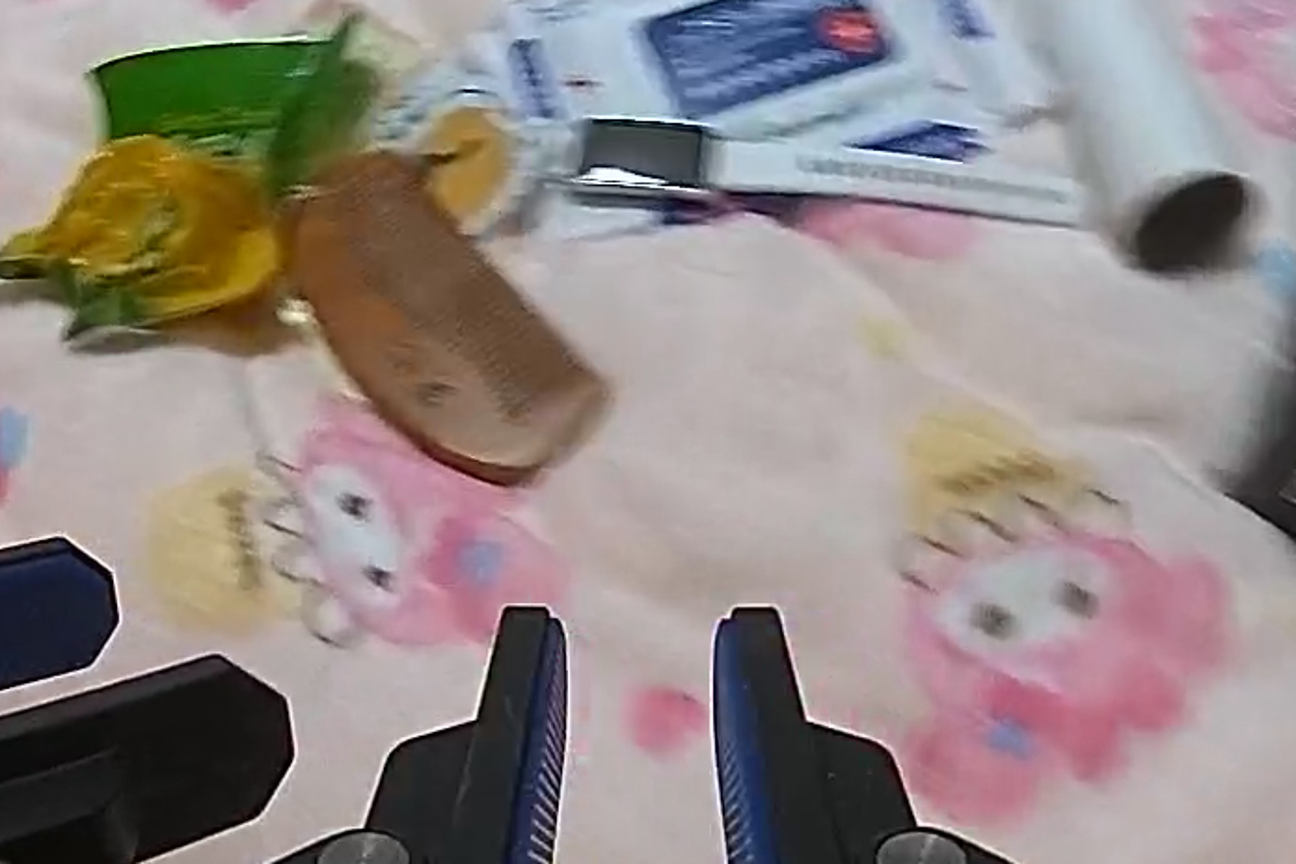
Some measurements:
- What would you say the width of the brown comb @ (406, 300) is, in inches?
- 1.9 inches.
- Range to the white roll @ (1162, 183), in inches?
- 10.9 inches.
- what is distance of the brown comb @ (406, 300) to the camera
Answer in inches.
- 12.2 inches.
